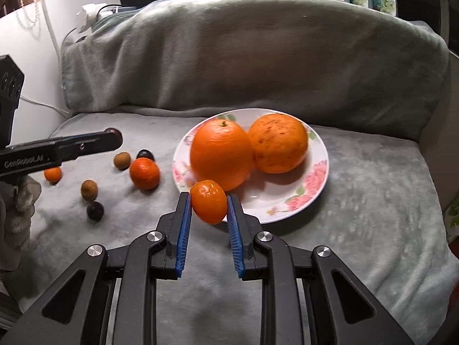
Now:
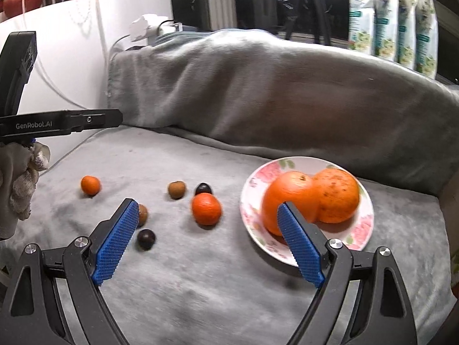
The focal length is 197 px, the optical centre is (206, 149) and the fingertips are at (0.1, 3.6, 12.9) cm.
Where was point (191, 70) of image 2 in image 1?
[126, 46]
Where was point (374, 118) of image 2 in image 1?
[319, 58]
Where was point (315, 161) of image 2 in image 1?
[257, 111]
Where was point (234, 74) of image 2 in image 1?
[164, 41]
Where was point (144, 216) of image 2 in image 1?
[93, 190]
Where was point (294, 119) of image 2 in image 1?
[229, 72]
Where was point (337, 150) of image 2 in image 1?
[285, 98]
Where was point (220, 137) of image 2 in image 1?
[166, 105]
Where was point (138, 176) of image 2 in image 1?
[92, 156]
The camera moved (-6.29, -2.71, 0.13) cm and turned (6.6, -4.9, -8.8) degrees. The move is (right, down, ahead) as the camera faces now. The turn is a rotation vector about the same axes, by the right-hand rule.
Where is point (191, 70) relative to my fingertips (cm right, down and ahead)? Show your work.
Match in image 1: (126, 46)
Lens distortion: too large to triangulate
Estimated depth ≈ 32.3 cm
Right of the camera ≈ -2.7 cm
Down from the camera ≈ -13.8 cm
From the fingertips = (right, down, depth) - fingertips = (-2.7, -13.8, 32.3) - (0.1, 3.6, 12.9) = (-2.8, -17.4, 19.4) cm
Is that point where the fingertips would close? no
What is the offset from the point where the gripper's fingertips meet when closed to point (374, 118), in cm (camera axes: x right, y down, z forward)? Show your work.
Match in image 1: (319, 58)
Lens distortion: too large to triangulate
Estimated depth ≈ 20.7 cm
Right of the camera ≈ 24.6 cm
Down from the camera ≈ -4.5 cm
From the fingertips = (right, down, depth) - fingertips = (24.6, -4.5, 20.7) - (0.1, 3.6, 12.9) = (24.5, -8.1, 7.8) cm
Is that point where the fingertips would close? no
